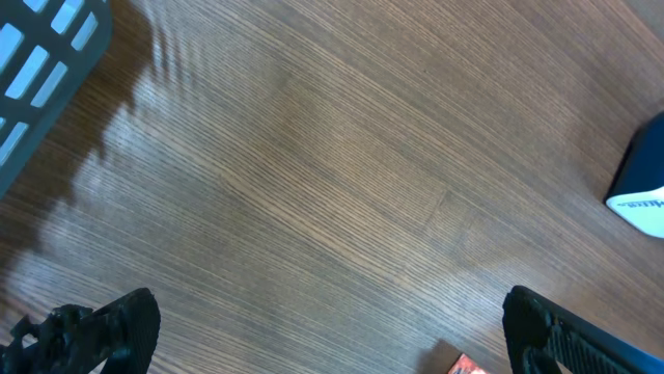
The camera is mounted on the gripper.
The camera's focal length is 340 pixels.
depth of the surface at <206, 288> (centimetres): 24.2
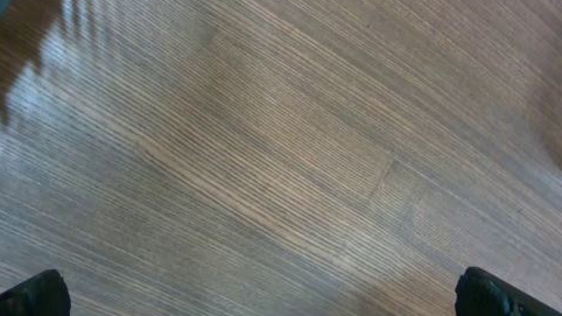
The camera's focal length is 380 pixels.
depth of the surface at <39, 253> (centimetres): 22.4
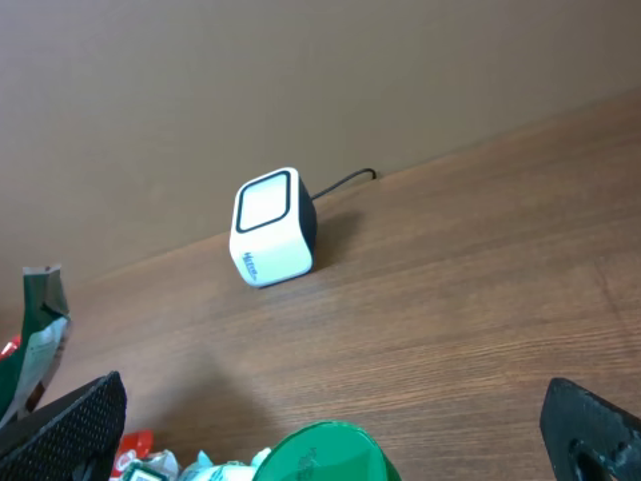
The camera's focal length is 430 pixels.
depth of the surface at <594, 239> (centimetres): 33.3
